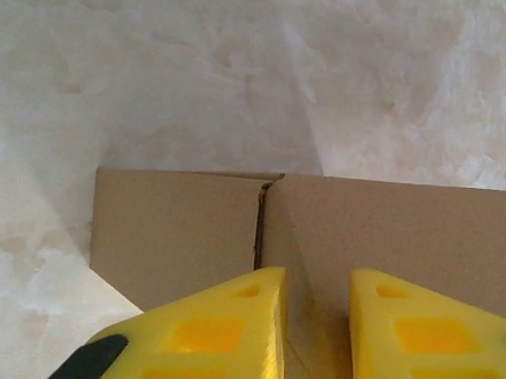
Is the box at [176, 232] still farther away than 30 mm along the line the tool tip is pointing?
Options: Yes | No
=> Yes
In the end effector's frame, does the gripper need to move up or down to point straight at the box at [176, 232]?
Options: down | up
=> down
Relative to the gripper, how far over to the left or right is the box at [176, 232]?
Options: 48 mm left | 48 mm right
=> 48 mm left
